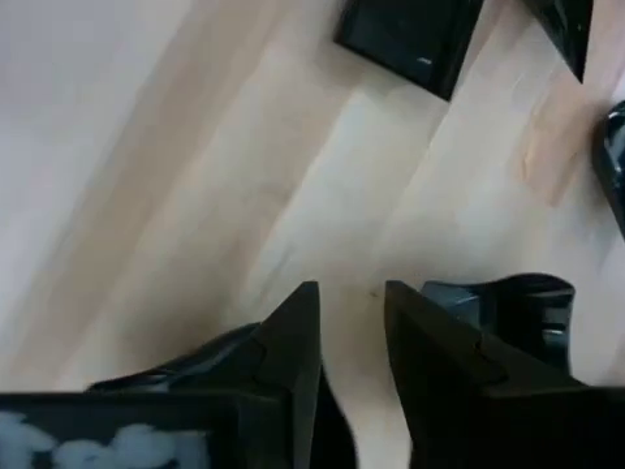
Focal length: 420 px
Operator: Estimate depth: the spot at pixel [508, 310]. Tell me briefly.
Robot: Somewhere near 19.9 centimeters.
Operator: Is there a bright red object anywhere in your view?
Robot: No, nothing bright red is in view.
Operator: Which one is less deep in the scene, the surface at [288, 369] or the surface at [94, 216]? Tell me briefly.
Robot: Looks like the surface at [288, 369].
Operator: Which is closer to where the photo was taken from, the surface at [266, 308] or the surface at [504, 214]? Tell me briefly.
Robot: The surface at [266, 308], it seems.
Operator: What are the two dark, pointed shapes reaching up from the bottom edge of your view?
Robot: The gripper's fingers
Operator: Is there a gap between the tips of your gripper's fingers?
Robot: Yes, the fingertips are apart.
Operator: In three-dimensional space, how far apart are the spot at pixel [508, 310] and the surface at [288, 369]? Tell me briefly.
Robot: roughly 16.7 centimeters
